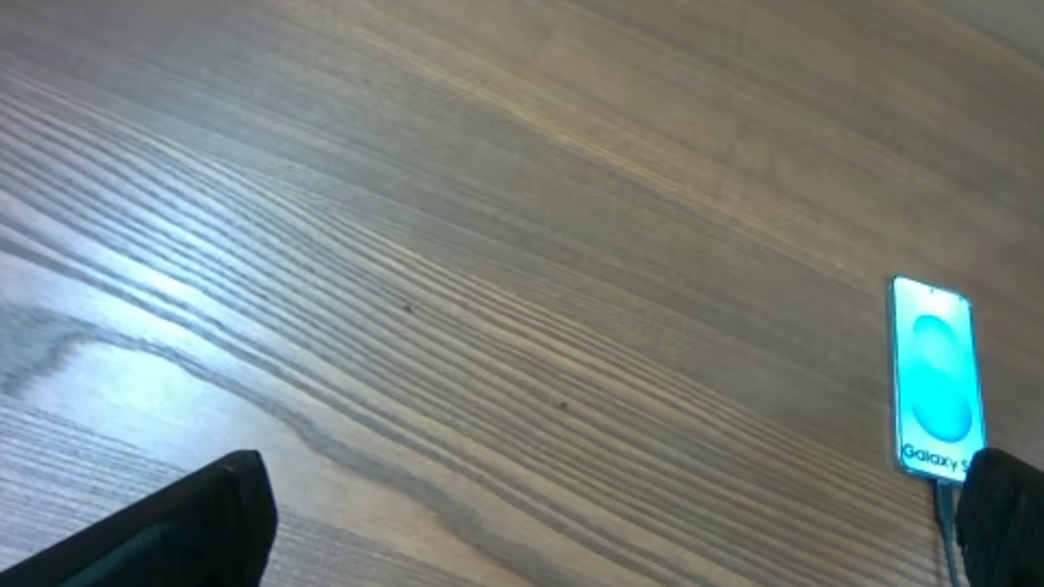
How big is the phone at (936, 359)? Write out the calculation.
Real span ≈ 13.8 cm
Edges: (933, 288), (942, 479)
Apparent span = √((942 - 933)² + (479 - 288)²) = 191 px
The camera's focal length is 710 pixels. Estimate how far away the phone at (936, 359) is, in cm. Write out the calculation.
Depth = focal length · real span / apparent span = 710 · 13.8 / 191 = 51.3 cm
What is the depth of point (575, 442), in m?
0.395
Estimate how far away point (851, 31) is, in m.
0.660
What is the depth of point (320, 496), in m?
0.341
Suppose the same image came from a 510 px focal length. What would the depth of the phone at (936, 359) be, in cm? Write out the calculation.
Depth = focal length · real span / apparent span = 510 · 13.8 / 191 = 36.8 cm
